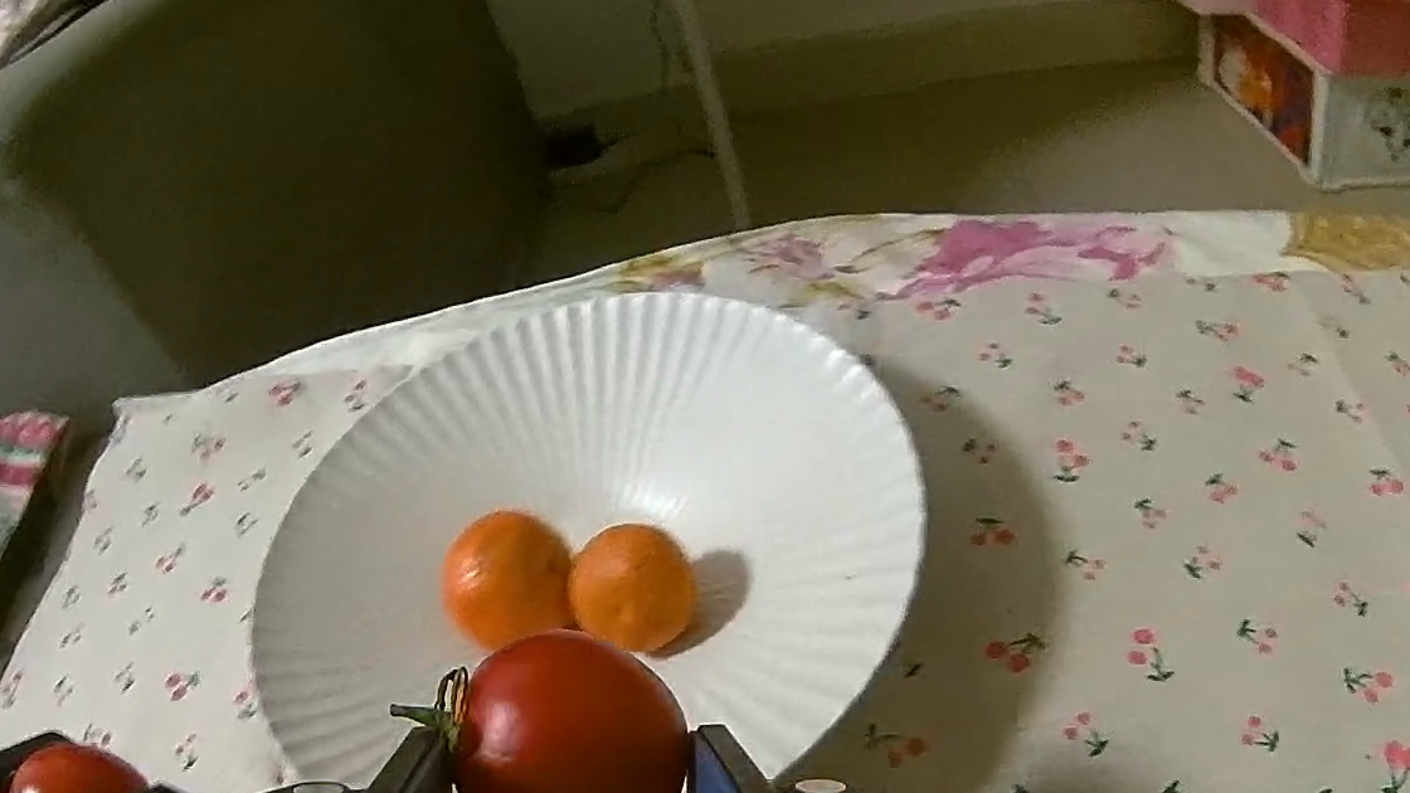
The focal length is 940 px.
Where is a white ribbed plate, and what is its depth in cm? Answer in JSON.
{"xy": [716, 422], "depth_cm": 31.2}
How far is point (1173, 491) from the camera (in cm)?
26.5
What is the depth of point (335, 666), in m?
0.288
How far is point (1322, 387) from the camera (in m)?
0.263
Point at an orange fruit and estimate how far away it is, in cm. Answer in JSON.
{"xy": [633, 580], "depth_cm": 26.4}
